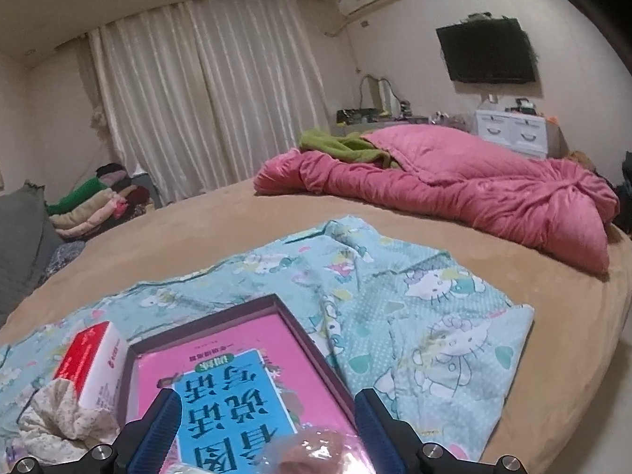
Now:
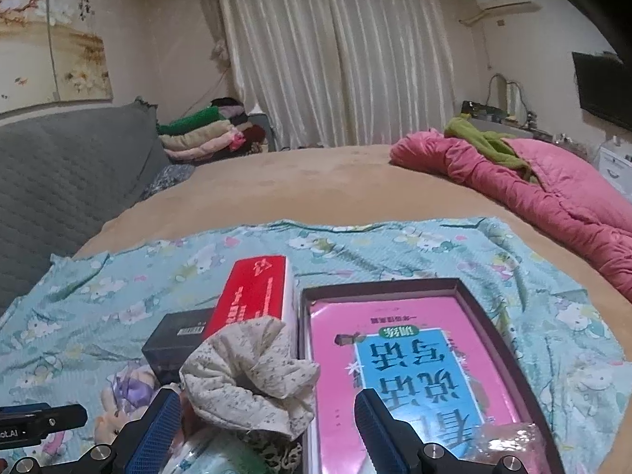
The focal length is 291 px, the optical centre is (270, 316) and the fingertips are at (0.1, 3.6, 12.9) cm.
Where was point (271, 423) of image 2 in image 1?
[71, 459]
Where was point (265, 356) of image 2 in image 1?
[59, 409]
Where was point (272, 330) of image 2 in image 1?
[61, 388]
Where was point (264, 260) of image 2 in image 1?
[91, 329]
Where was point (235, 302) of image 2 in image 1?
[62, 371]
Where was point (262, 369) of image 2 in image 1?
[58, 418]
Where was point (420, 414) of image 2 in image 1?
[224, 436]
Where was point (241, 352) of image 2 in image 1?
[44, 408]
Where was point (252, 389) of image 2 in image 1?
[60, 435]
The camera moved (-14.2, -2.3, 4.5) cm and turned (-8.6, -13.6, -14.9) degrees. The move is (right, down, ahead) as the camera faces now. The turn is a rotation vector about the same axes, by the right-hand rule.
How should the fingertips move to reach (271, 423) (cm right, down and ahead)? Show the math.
Same point in image 1: (71, 459)
Lens distortion: too large to triangulate
Depth ≈ 18.4 cm
Right of the camera ≈ 0.0 cm
Down from the camera ≈ 7.2 cm
Offset = (right, down, depth) - fingertips = (0.0, 7.2, 18.4) - (0.1, 3.6, 12.9) = (-0.1, 3.6, 5.5) cm
Between the fingers? no
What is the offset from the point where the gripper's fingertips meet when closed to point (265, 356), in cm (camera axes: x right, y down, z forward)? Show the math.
Same point in image 1: (59, 409)
Lens distortion: too large to triangulate
Depth ≈ 19.6 cm
Right of the camera = (x - centre x) · depth / focal length = (265 - 270) · 19.6 / 291 = -0.3 cm
Down from the camera = (y - centre y) · depth / focal length = (356 - 316) · 19.6 / 291 = 2.7 cm
Offset = (right, down, depth) - fingertips = (-0.3, 2.7, 19.6) - (0.1, 3.6, 12.9) = (-0.4, -0.9, 6.7) cm
Between the fingers? no
